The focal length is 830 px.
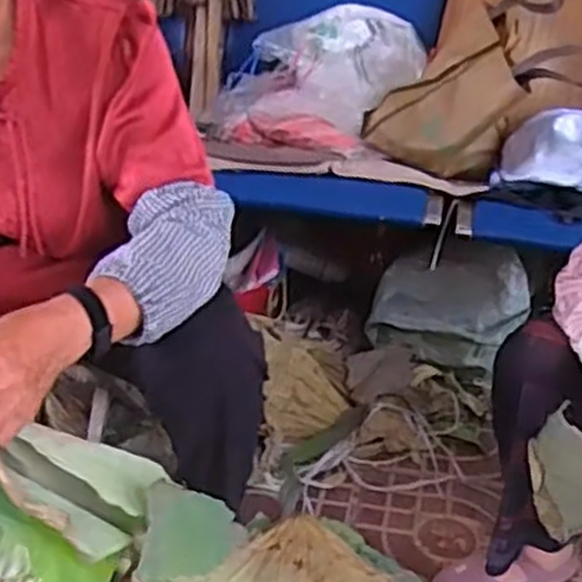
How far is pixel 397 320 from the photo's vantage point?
1.568 metres

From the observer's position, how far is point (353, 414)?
4.717ft

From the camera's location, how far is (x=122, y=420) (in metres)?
1.376

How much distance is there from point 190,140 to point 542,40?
0.930m

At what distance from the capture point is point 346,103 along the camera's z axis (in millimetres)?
1541

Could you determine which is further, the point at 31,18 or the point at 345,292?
the point at 345,292

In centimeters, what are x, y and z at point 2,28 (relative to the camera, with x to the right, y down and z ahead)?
(-29.4, -26.9, 92.9)

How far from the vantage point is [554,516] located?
94.8 cm

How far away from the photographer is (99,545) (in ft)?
2.490

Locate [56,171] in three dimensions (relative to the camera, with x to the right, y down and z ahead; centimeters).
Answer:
(-25.3, -12.8, 96.5)

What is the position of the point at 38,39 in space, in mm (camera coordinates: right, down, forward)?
(-259, -259, 928)

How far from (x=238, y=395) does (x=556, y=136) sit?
78.9 centimetres

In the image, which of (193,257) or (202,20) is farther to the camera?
(202,20)

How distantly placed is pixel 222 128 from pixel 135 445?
573 millimetres

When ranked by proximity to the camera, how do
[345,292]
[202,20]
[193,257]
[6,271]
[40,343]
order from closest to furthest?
1. [40,343]
2. [193,257]
3. [6,271]
4. [202,20]
5. [345,292]

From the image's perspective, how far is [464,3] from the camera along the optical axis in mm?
1614

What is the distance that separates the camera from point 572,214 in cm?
137.3

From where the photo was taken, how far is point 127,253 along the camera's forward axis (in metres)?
0.852

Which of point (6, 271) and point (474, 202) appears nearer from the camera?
point (6, 271)

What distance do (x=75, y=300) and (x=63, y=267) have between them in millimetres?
251

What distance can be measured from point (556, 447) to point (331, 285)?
1054 mm

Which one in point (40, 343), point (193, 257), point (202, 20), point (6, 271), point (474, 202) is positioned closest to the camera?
point (40, 343)

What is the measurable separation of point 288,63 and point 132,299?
2.952 ft
